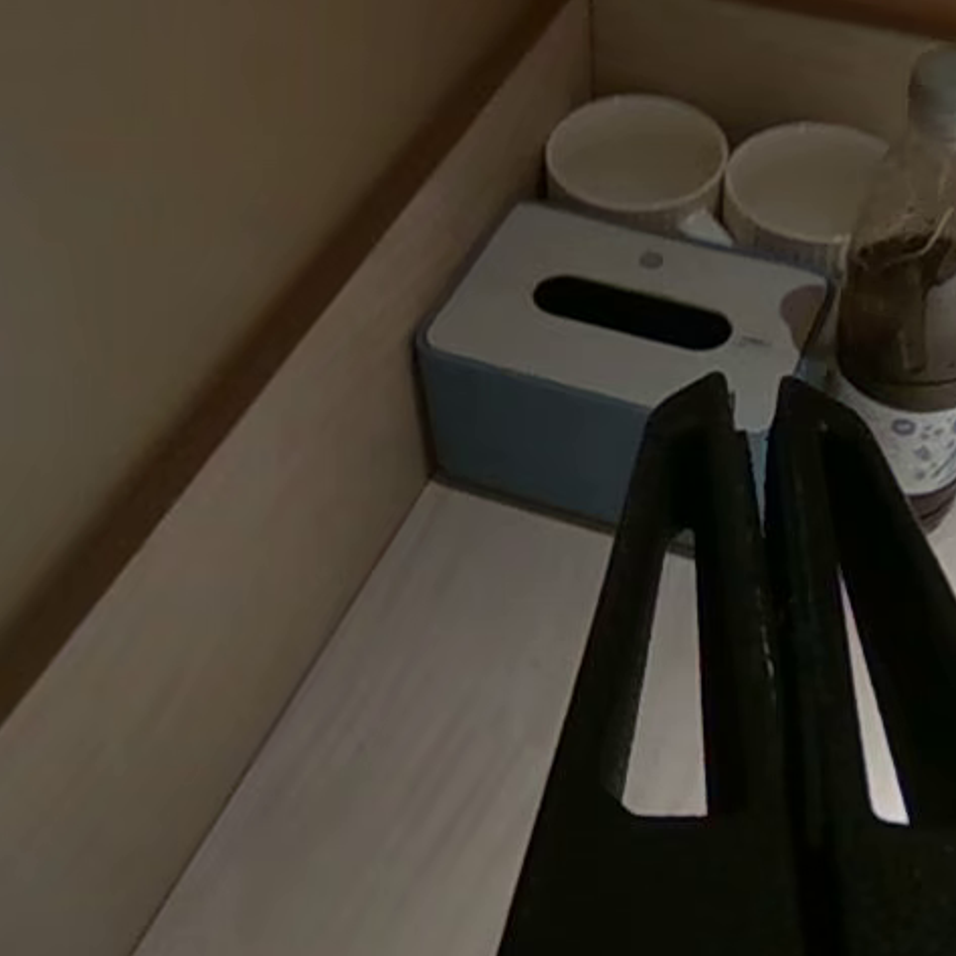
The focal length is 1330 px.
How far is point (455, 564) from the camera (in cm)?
59.7
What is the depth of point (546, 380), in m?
0.548
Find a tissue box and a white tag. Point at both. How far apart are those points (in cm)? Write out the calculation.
Tissue box: at (599, 312), depth ≈ 57.7 cm
White tag: at (922, 439), depth ≈ 54.7 cm
Gap across the image ≈ 14.6 cm
Depth gap = 57.7 - 54.7 = 3.0 cm
Distance = √(gap across the image² + depth gap²) = √(14.6² + 3.0²) = 14.9 cm
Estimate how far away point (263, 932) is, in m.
0.487
